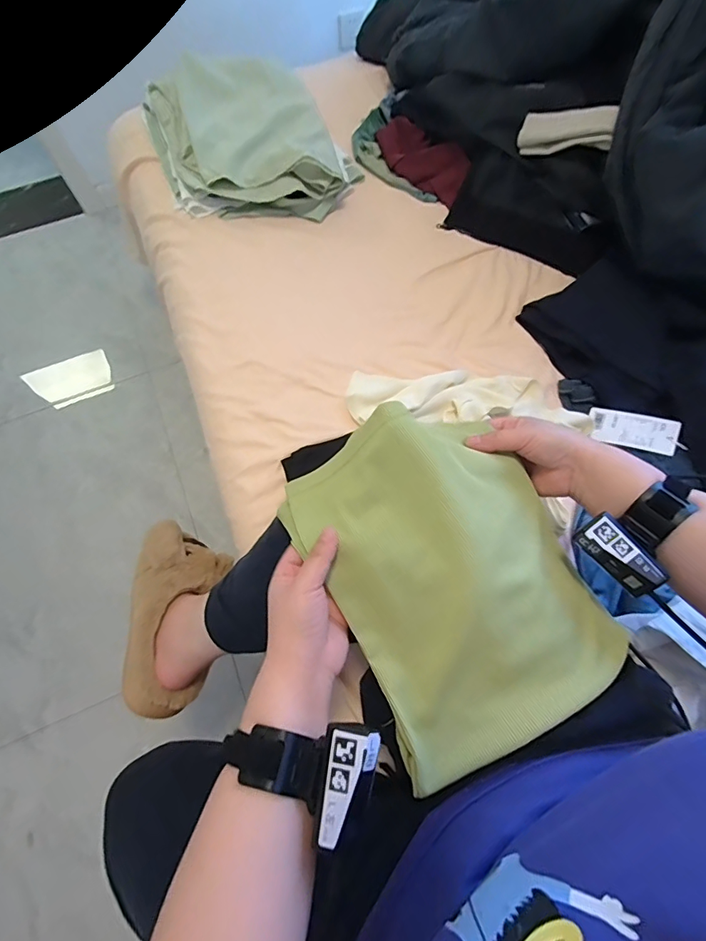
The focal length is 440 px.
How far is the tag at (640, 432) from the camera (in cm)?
60.9
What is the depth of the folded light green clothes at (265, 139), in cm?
83.7
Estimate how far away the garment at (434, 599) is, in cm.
38.0
